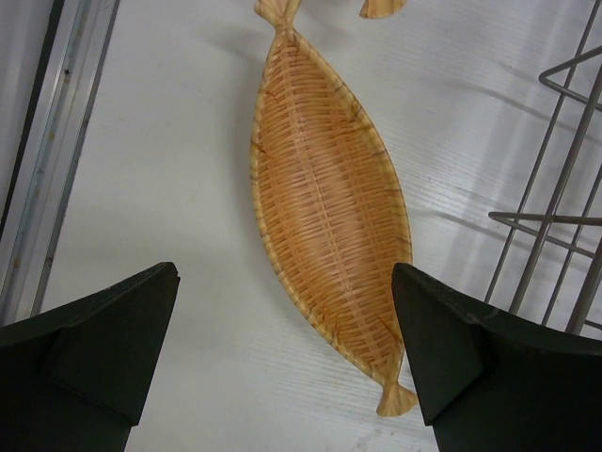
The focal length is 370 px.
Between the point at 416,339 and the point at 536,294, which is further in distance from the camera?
the point at 536,294

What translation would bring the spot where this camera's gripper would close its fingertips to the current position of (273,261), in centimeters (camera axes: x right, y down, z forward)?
(-1.5, 0.5, 10.9)

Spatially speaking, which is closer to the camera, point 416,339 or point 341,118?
point 416,339

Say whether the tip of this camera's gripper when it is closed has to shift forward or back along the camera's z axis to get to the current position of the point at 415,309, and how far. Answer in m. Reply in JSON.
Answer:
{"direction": "back", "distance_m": 0.027}

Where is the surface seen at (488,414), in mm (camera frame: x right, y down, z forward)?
(39, 39, 77)

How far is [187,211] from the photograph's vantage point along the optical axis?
279 millimetres

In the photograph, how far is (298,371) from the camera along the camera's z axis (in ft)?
0.989

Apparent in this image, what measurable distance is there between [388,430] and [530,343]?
295 mm

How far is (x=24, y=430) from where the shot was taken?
69mm

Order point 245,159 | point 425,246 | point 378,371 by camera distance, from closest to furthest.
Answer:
point 378,371 < point 245,159 < point 425,246

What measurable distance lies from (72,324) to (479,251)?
0.310m

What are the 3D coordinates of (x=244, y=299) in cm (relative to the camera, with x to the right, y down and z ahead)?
(-4.6, 5.4, 29.0)

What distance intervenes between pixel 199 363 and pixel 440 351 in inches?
9.21

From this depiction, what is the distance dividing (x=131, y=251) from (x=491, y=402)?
26.2 centimetres

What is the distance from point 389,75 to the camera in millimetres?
292

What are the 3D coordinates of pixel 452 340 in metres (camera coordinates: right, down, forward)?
(0.038, 0.028, 0.094)

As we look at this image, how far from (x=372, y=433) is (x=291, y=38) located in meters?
0.315

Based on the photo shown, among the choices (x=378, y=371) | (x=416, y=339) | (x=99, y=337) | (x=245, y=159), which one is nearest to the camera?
(x=99, y=337)

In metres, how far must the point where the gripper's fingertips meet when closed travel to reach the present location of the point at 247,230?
0.143

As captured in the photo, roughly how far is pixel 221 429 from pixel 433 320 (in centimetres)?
25.5

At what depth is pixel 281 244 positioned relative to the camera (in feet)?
0.873

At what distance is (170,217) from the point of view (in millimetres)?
278

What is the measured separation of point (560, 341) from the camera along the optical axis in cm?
7.0

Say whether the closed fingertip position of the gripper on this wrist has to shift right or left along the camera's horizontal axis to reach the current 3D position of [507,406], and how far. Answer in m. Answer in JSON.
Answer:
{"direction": "right", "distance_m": 0.045}

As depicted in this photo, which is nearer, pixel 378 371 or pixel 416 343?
pixel 416 343

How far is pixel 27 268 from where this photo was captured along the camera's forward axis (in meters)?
0.302

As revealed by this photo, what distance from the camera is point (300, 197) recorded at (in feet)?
0.913
